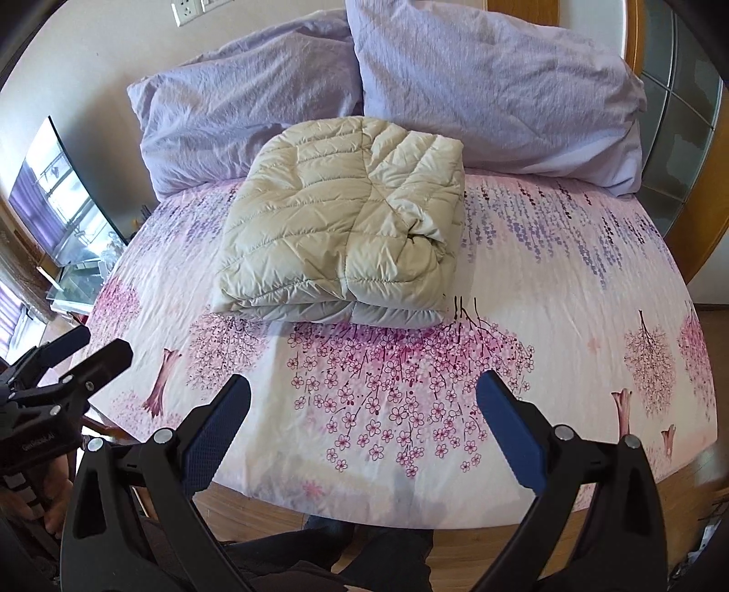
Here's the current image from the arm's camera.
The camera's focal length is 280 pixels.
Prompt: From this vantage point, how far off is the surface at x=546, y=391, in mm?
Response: 233 millimetres

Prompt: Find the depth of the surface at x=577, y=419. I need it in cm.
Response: 20.7 centimetres

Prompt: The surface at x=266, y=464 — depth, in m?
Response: 0.225 metres

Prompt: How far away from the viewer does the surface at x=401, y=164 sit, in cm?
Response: 30.4 centimetres

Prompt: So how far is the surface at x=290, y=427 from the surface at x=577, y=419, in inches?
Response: 11.7 inches

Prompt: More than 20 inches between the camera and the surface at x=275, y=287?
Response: no

